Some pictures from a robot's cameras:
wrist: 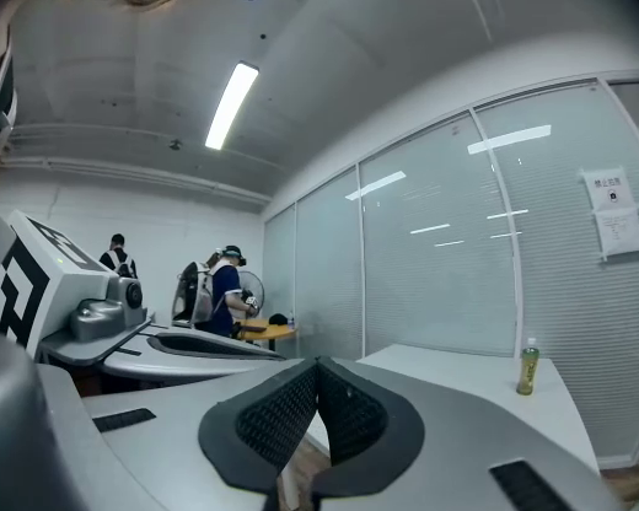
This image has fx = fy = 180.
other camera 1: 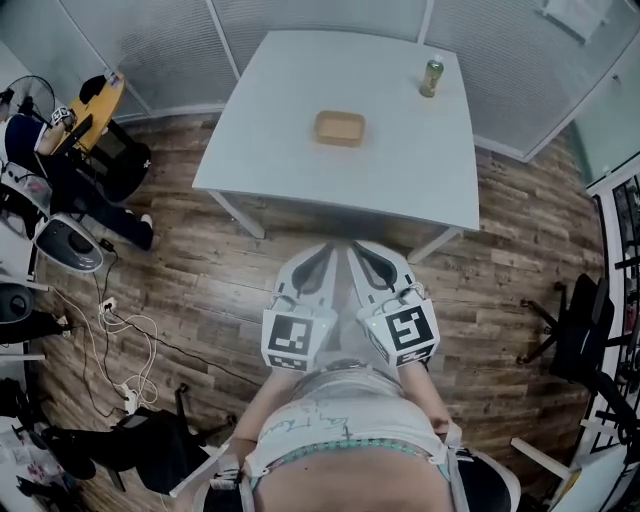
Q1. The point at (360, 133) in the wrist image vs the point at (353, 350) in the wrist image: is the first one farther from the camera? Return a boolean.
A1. true

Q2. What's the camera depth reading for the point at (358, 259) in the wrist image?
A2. about 5.3 feet

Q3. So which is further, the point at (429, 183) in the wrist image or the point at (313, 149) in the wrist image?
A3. the point at (313, 149) in the wrist image

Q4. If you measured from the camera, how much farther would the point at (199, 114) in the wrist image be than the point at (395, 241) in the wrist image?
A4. about 2.2 feet

